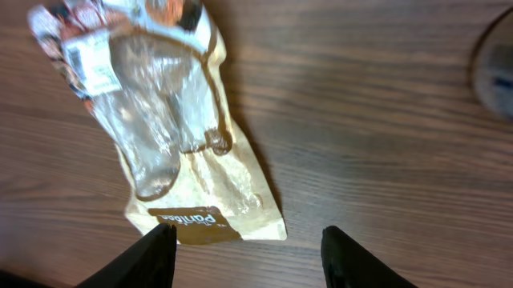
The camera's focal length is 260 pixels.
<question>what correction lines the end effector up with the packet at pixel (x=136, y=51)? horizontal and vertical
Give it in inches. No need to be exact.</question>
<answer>left by 3 and up by 2</answer>
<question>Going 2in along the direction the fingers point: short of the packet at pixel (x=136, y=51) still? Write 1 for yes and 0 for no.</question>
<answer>1</answer>
